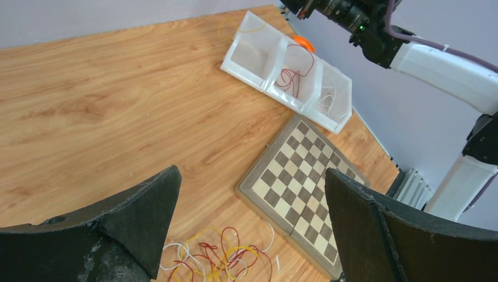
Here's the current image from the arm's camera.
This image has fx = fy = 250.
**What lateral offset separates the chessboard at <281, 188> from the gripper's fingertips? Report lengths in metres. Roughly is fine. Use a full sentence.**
In the left-right direction, the chessboard at <281, 188> is displaced from the claw by 0.06 m right.

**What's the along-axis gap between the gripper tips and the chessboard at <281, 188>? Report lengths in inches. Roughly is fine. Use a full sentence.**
The fingertips would draw even with the chessboard at <281, 188> after a forward move of 7 in.

